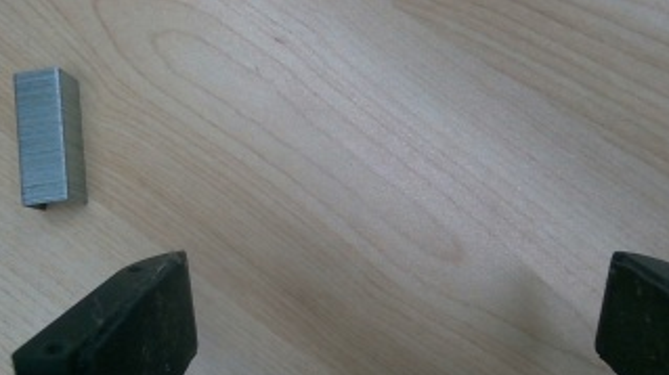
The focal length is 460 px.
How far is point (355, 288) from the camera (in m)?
0.119
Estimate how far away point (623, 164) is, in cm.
11.9
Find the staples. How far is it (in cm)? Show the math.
Location: (49, 135)
Endpoints: (44, 70), (54, 201)
Size in the image = √((54 - 44)² + (201 - 70)²) = 131 px
Actual size ≈ 3.5 cm
Distance = focal length × actual size / size in the image = 460 × 3.5 / 131 = 12.3 cm
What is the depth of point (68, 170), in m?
0.117
